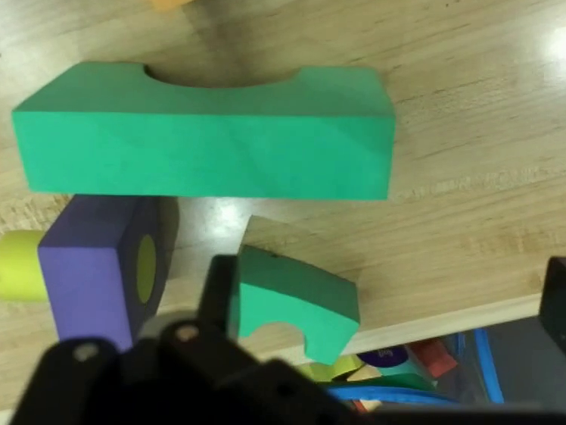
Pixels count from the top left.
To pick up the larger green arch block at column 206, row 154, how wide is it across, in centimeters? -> I'd put it at 5 centimeters.
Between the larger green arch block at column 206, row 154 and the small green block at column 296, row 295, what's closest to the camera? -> I'd say the larger green arch block.
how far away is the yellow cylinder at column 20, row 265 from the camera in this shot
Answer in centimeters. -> Looks like 28 centimeters.
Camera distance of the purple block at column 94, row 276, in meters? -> Around 0.26 meters.
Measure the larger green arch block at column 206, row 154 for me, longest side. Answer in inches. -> It comes to about 6 inches.
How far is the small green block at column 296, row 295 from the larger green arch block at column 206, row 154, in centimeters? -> Looks like 13 centimeters.
